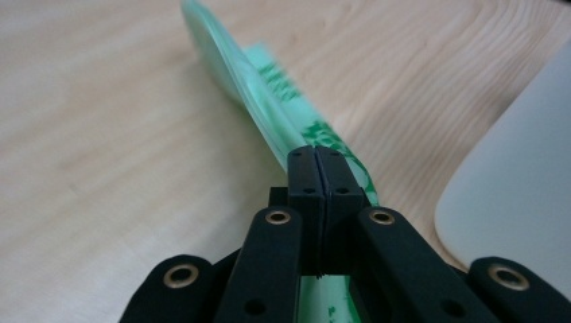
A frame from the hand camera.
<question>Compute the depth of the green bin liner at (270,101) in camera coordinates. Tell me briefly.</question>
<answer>Roughly 17.5 cm.</answer>
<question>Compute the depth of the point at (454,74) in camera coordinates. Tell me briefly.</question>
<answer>Roughly 25.8 cm.</answer>
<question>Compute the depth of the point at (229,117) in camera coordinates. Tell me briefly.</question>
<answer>Roughly 20.9 cm.</answer>
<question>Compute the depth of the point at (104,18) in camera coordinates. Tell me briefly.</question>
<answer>Roughly 27.0 cm.</answer>
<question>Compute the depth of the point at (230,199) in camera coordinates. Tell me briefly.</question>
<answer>Roughly 17.1 cm.</answer>
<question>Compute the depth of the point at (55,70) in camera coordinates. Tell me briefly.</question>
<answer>Roughly 22.4 cm.</answer>
